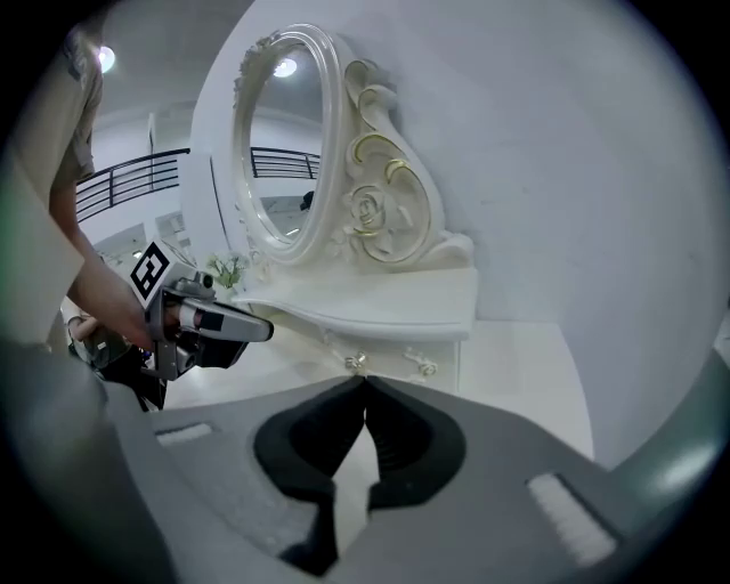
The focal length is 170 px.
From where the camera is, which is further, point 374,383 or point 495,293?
point 495,293

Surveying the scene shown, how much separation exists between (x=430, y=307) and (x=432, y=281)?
64 mm

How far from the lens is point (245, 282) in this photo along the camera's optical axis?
662 mm

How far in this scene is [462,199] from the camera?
7.67 inches

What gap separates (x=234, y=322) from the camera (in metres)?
0.16

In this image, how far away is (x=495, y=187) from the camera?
163 mm

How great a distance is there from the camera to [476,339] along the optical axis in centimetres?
20.6

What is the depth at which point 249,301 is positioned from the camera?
41.3 cm

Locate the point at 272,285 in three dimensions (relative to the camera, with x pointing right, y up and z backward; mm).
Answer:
(-296, 14, -500)

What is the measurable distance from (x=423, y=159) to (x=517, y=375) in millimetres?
289

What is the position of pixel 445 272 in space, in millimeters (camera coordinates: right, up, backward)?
(99, 23, -204)

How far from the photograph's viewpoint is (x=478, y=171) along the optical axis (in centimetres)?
16.7

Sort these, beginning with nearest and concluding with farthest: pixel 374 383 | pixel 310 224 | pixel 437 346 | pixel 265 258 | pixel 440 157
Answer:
pixel 374 383 → pixel 437 346 → pixel 440 157 → pixel 310 224 → pixel 265 258

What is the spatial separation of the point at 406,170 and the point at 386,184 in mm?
36

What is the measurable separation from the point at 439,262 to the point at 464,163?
13.5 centimetres

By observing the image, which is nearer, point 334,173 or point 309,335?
point 334,173

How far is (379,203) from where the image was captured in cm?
21.1
